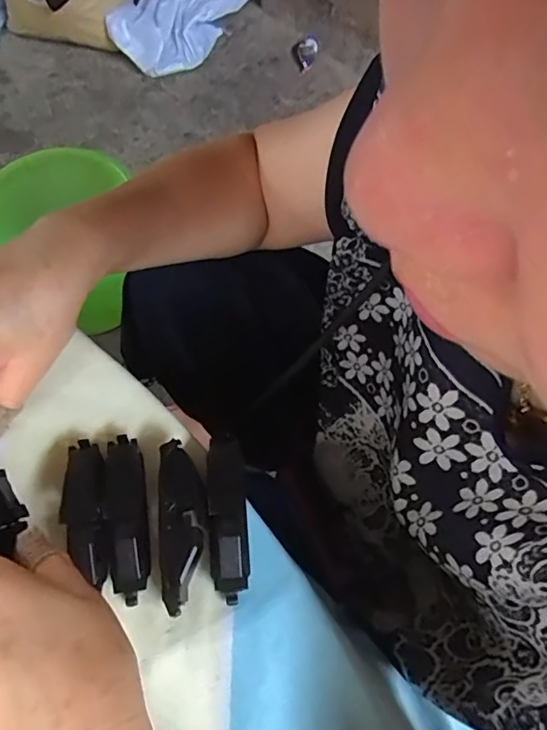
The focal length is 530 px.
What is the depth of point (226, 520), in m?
0.255
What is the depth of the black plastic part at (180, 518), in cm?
26.1
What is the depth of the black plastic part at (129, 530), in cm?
26.6
